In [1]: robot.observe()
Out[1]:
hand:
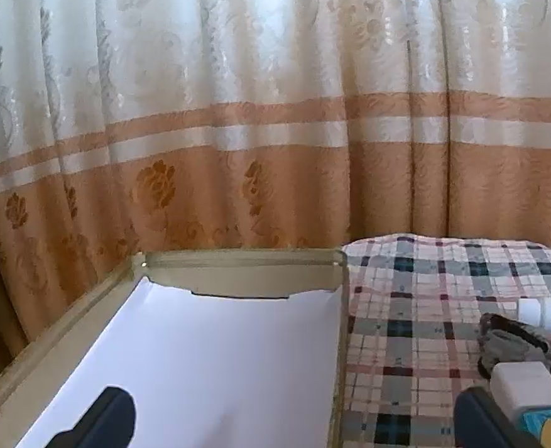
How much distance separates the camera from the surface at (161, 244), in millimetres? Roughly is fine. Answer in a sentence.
The distance from the camera to the surface at (161, 244) comes out to 637 mm.
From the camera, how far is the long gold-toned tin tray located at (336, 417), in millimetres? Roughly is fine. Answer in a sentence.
The camera sees the long gold-toned tin tray located at (336, 417) at a depth of 140 mm.
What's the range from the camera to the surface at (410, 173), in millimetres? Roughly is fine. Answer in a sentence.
Measured from the camera, the surface at (410, 173) is 483 mm away.
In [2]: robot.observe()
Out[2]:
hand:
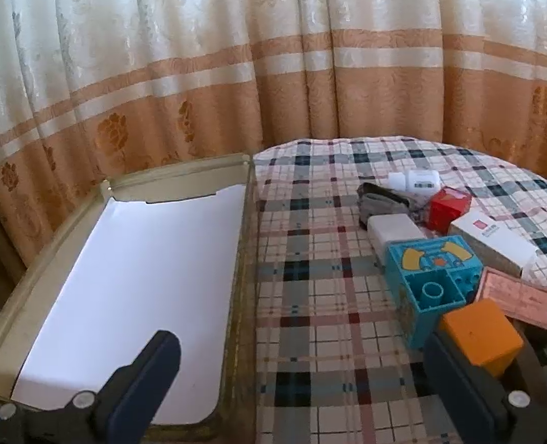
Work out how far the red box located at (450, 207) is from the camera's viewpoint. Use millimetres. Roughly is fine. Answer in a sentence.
The red box located at (450, 207) is at a depth of 247 mm.
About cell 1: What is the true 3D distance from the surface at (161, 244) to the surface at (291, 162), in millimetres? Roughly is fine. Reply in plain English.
Straight-line distance, the surface at (161, 244) to the surface at (291, 162): 258 mm.
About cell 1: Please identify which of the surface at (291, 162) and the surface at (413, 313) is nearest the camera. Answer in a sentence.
Between the surface at (291, 162) and the surface at (413, 313), the lens is nearest to the surface at (413, 313).
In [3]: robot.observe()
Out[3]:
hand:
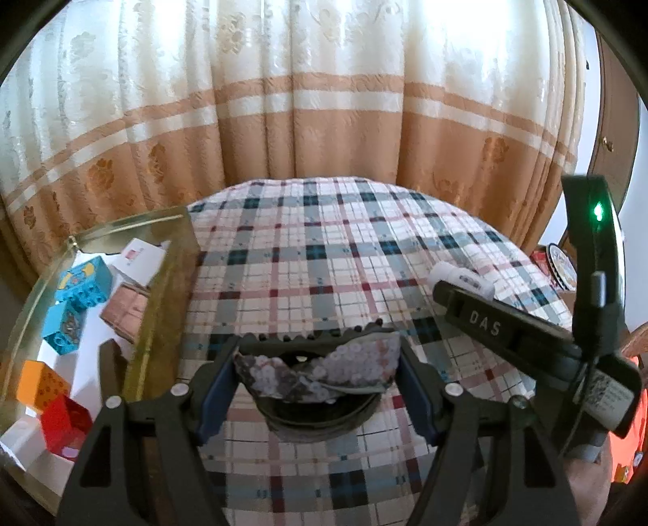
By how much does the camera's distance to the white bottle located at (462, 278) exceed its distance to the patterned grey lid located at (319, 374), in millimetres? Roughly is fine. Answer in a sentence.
Along the optical axis, the white bottle located at (462, 278) is offset behind the patterned grey lid located at (319, 374) by 89 mm.
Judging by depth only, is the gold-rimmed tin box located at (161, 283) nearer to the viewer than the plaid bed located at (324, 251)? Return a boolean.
True
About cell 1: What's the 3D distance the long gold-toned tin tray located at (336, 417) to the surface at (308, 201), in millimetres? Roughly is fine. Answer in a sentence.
Between the long gold-toned tin tray located at (336, 417) and the surface at (308, 201), the distance is 437 mm.
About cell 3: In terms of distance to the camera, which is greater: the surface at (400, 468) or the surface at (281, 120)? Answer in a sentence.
Of the surface at (400, 468) and the surface at (281, 120), the one farther from the camera is the surface at (281, 120).
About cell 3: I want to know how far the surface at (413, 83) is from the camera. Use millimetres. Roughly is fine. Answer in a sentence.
Measured from the camera, the surface at (413, 83) is 323 mm away.
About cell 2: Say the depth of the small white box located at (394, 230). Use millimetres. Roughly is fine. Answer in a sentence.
The camera is separated from the small white box located at (394, 230) by 237 mm.
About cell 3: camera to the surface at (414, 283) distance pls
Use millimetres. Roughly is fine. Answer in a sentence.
The range from the camera to the surface at (414, 283) is 225 mm.
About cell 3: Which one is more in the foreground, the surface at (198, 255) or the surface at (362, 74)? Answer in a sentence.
The surface at (198, 255) and the surface at (362, 74) differ in depth, and the closer of them is the surface at (198, 255).
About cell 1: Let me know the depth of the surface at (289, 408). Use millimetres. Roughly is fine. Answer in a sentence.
In camera coordinates, the surface at (289, 408) has a depth of 204 mm.
